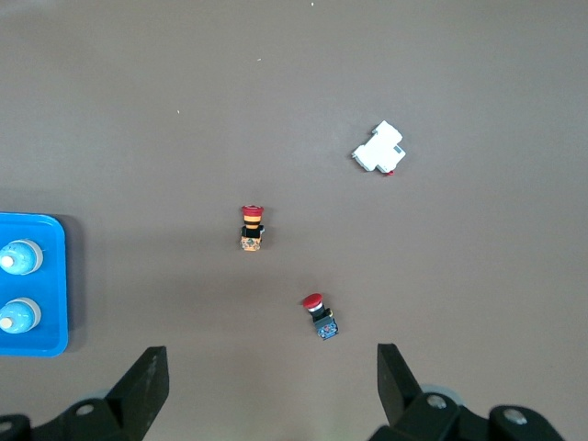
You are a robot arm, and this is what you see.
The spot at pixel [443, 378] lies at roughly 67.8 cm from the camera.
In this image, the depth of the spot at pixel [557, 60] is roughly 60.5 cm.
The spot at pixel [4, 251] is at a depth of 61.4 cm.
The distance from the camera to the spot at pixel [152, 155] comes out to 63.2 cm.
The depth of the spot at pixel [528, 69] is 60.7 cm.
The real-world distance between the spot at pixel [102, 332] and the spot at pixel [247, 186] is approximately 39.4 cm.
